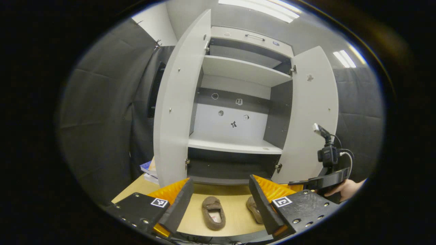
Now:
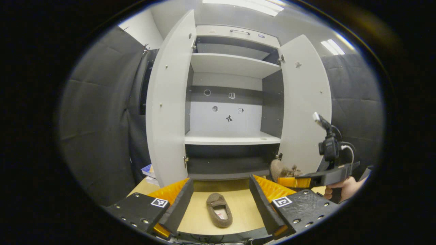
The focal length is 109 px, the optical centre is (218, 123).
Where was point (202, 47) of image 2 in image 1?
[215, 49]
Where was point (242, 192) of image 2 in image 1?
[237, 197]
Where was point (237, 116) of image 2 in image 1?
[242, 122]
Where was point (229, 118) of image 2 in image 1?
[233, 124]
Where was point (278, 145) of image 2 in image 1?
[279, 155]
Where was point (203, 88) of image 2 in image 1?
[211, 92]
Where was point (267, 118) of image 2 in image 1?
[272, 128]
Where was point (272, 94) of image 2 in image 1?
[279, 104]
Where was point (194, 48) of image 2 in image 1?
[207, 50]
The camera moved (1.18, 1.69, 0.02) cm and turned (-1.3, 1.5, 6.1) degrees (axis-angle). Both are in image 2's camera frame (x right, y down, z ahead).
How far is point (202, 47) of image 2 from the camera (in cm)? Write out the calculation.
Same point in image 1: (215, 49)
Lens distortion: too large to triangulate
Depth ≈ 51.6 cm
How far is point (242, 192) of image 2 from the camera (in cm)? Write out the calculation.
Same point in image 1: (237, 197)
Lens distortion: too large to triangulate
Depth ≈ 45.1 cm
